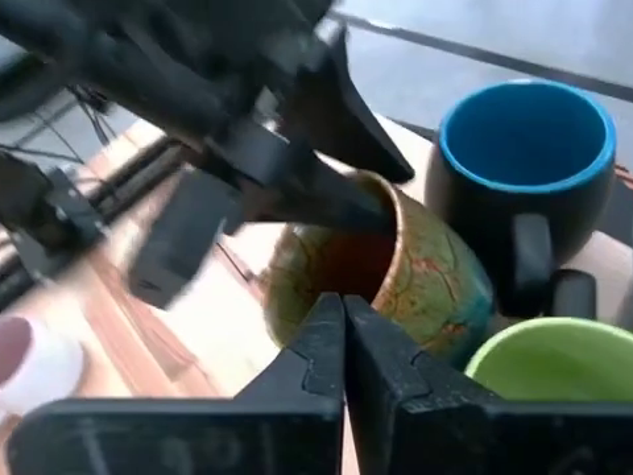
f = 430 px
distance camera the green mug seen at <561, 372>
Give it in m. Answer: 0.198 meters
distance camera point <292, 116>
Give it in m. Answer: 0.214 meters
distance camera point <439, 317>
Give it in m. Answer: 0.183 meters
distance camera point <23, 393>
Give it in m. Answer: 0.446 meters
